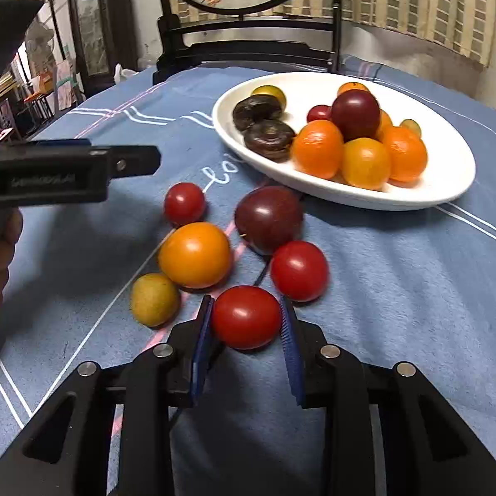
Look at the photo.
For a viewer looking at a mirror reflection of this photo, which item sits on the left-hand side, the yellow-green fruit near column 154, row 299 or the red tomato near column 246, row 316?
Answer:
the red tomato
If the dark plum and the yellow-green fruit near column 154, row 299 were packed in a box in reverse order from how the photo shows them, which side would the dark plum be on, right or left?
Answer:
left
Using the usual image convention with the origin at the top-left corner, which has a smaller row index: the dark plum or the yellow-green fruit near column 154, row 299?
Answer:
the dark plum
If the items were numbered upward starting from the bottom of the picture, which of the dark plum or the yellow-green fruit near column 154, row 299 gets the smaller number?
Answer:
the yellow-green fruit
